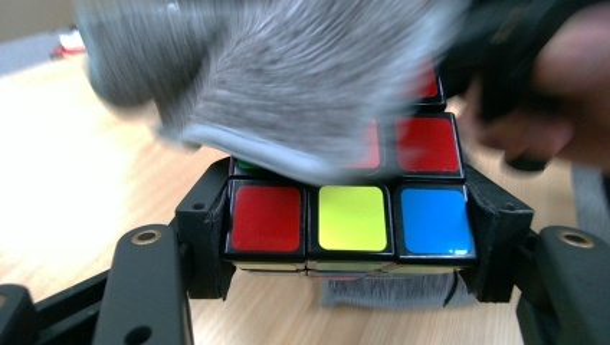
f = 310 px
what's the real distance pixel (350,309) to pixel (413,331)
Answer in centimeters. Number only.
3.8
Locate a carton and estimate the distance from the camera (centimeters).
Carton not found
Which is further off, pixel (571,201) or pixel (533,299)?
pixel (571,201)
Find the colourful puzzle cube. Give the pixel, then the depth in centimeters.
(346,216), 8.2 centimetres
